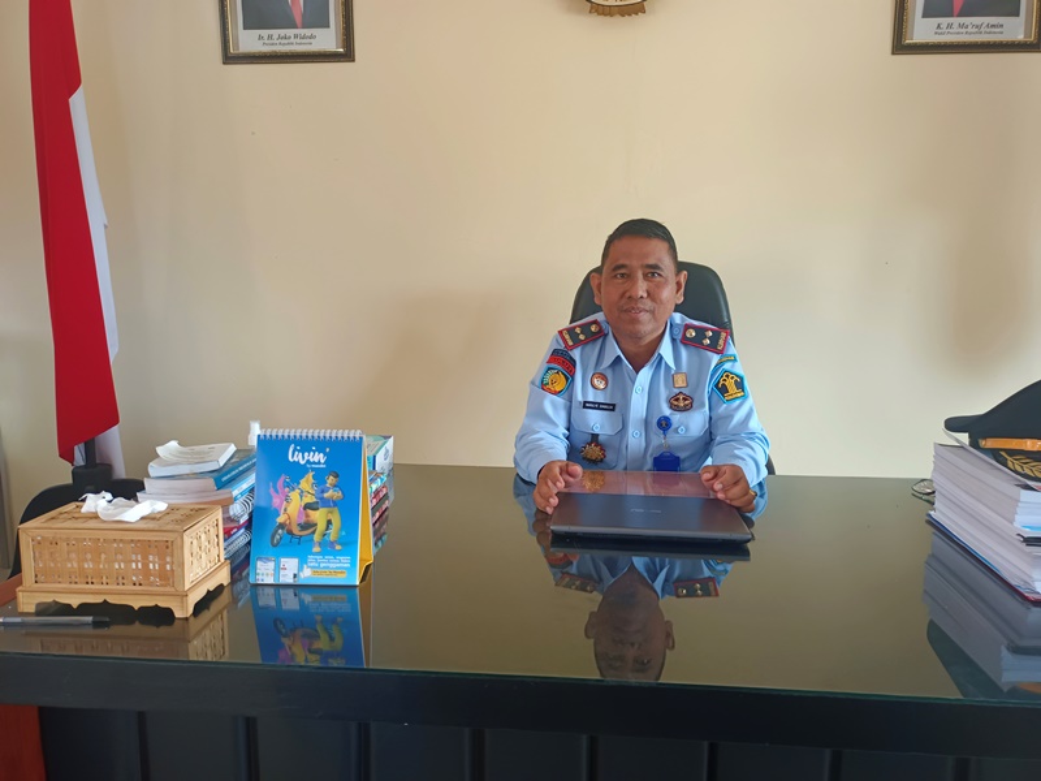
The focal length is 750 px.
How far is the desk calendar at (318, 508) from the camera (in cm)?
102.2
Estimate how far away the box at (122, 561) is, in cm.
93.4
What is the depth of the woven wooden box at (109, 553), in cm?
93.4
